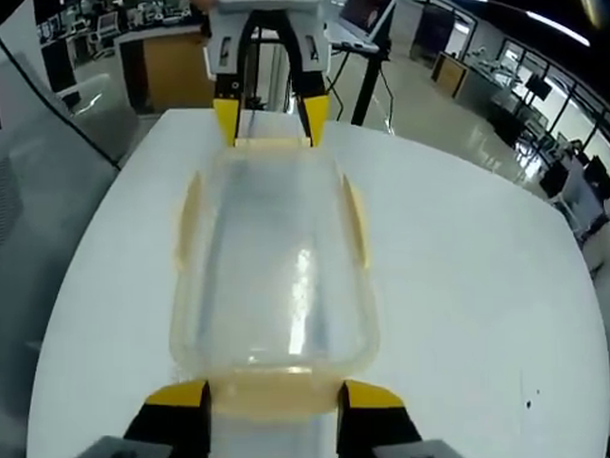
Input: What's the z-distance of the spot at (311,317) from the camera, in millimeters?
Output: The depth is 182 mm.
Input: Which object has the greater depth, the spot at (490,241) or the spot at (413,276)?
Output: My answer is the spot at (490,241).
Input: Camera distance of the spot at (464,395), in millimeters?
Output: Maybe 207 mm.
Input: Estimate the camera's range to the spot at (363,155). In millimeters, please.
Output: About 421 mm.
